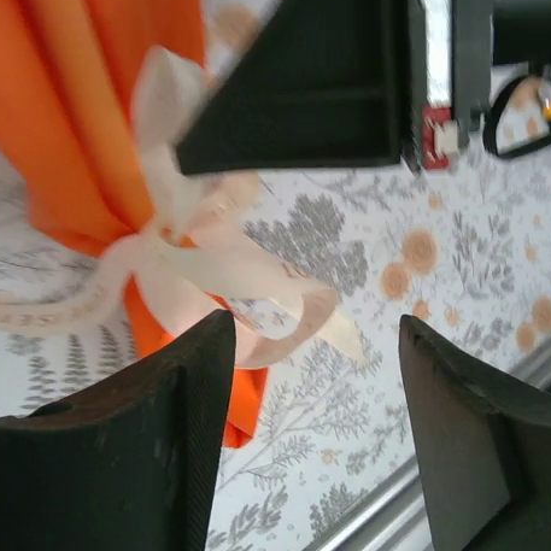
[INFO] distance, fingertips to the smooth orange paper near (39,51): 187 millimeters
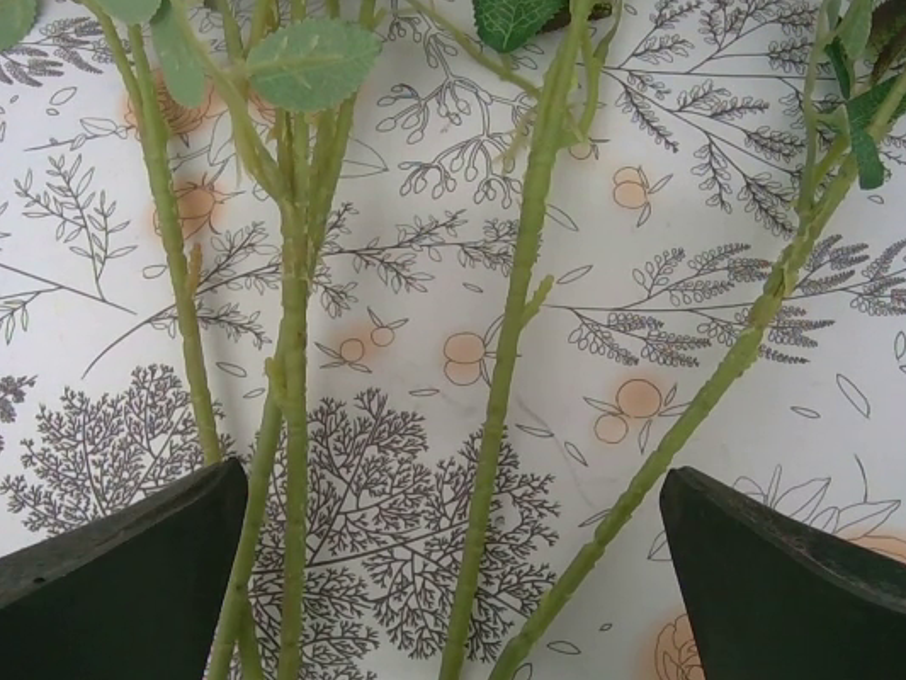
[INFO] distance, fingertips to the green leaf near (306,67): 96 millimeters
